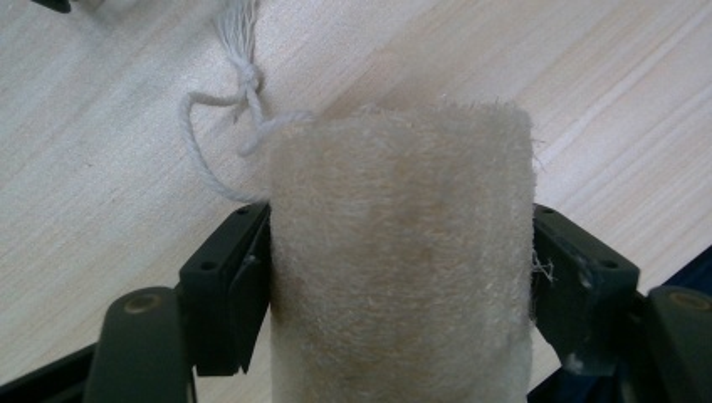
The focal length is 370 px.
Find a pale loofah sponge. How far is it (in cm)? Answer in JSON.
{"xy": [403, 185], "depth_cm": 6.3}
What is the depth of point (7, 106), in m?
0.099
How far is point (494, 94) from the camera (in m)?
0.121
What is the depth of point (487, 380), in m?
0.071
